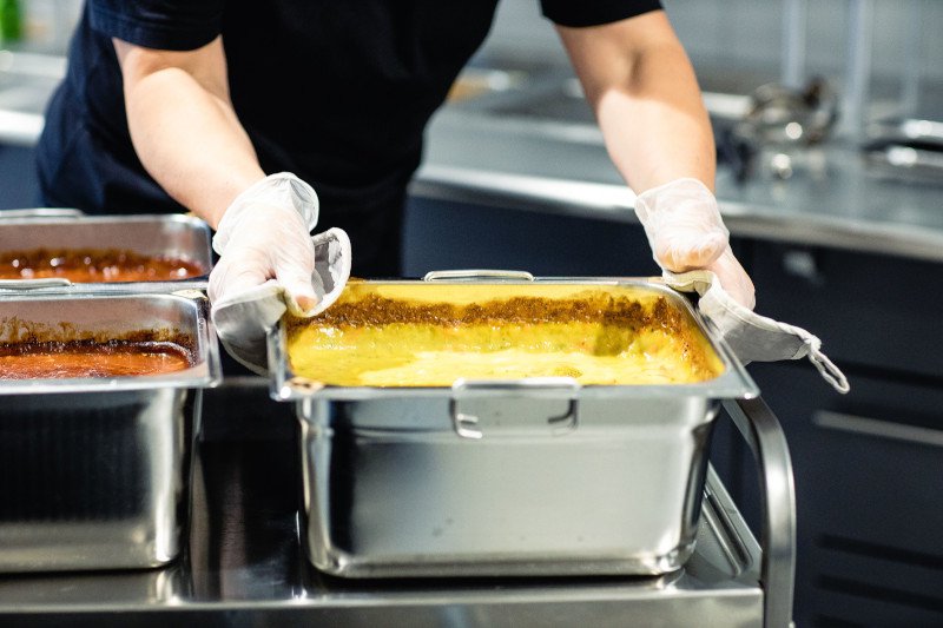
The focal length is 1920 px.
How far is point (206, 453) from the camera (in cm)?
156.2
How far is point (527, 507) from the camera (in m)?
1.305
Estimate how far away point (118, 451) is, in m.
1.313
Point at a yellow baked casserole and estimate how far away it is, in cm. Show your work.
Pixel: (501, 334)
Opposite edges: (289, 334), (710, 344)
Apparent size = √((710 - 289)² + (344 - 334)²) = 421 px
Real size ≈ 32.6 cm
Depth = focal length × real size / apparent size = 1920 × 32.6 / 421 = 148.7 cm
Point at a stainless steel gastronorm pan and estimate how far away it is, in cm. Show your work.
Pixel: (506, 469)
Opposite edges: (304, 483), (704, 458)
Apparent size = √((704 - 304)² + (483 - 458)²) = 401 px
Real size ≈ 27.0 cm
Depth = focal length × real size / apparent size = 1920 × 27.0 / 401 = 129.3 cm
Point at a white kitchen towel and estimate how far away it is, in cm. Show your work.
Pixel: (753, 329)
Opposite edges: (664, 272), (848, 385)
Apparent size = √((848 - 664)² + (385 - 272)²) = 216 px
Real size ≈ 16.3 cm
Depth = focal length × real size / apparent size = 1920 × 16.3 / 216 = 144.9 cm
